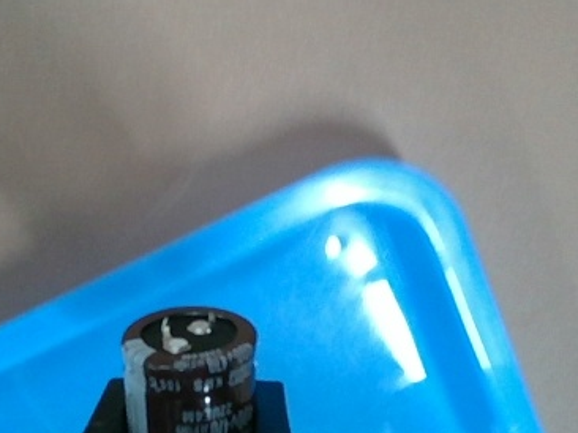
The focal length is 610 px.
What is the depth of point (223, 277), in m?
0.22
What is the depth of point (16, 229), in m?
0.22
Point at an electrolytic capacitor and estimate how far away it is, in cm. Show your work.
Pixel: (190, 430)
Edge pixels: (128, 428), (255, 428)
Apparent size = 255 - 128 = 127 px
True size ≈ 2.8 cm
Depth = focal length * true size / apparent size = 610 * 2.8 / 127 = 13.4 cm
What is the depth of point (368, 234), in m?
0.22
